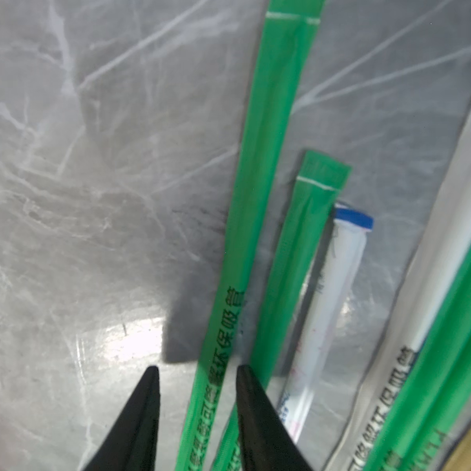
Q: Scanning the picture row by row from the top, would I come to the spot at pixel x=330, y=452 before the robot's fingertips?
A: no
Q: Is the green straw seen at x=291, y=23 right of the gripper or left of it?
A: right
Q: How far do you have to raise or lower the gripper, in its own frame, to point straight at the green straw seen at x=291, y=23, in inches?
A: up by 4.1
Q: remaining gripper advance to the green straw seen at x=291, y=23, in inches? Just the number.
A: 1.0
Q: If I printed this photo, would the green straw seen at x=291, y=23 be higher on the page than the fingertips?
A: yes
